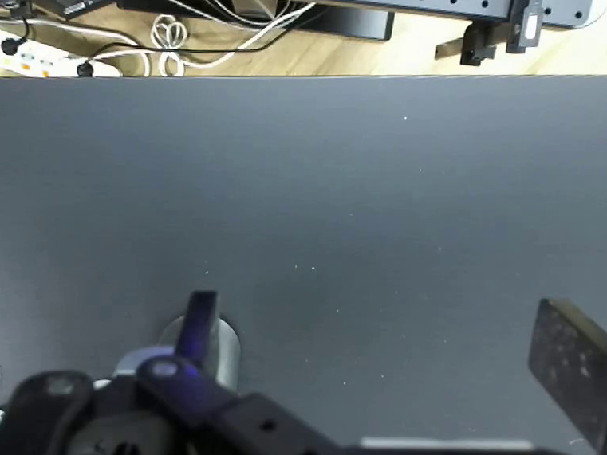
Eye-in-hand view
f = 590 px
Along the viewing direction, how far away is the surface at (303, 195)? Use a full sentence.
From the lens, the surface at (303, 195) is about 25.5 in away.
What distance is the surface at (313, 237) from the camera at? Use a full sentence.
Relative to the camera, the surface at (313, 237) sits at a depth of 26.0 in.
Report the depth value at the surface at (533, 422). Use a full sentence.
Seen from the camera, the surface at (533, 422) lies at a depth of 29.1 in.
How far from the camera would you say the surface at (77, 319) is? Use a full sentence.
As far as I can tell, the surface at (77, 319) is 26.0 in from the camera.
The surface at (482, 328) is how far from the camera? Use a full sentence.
The distance from the camera to the surface at (482, 328) is 27.7 in.
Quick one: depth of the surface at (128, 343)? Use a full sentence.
Looking through the camera, the surface at (128, 343) is about 26.4 in away.
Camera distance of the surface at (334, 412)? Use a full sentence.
As far as I can tell, the surface at (334, 412) is 28.1 in from the camera.
